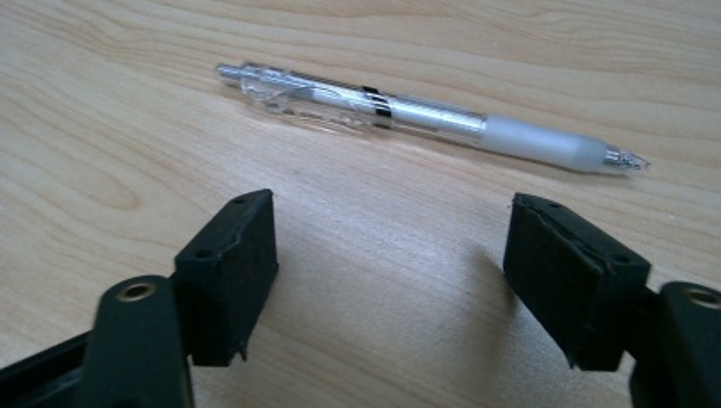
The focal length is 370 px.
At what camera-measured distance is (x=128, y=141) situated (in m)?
0.123

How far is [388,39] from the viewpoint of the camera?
0.152m

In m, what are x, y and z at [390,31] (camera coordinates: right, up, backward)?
(0.013, 0.073, -0.155)

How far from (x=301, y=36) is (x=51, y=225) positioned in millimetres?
110

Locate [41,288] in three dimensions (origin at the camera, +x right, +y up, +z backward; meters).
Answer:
(-0.085, -0.023, -0.098)

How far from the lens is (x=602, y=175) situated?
0.123 metres

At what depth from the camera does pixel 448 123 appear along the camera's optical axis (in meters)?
0.120

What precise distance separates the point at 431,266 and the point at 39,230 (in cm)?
11.4

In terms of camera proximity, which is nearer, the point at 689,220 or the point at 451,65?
the point at 689,220

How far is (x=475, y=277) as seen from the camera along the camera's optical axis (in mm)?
104

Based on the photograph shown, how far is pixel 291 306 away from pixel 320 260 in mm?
15

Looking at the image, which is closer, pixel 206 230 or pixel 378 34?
pixel 206 230

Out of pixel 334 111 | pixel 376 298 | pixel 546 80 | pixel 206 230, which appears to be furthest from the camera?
pixel 546 80

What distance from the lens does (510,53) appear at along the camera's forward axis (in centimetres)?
15.1

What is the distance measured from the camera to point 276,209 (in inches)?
4.43

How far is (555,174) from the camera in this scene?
0.123m

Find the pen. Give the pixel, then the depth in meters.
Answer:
(425,116), 0.121 meters

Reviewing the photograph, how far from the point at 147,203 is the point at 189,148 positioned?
0.074ft
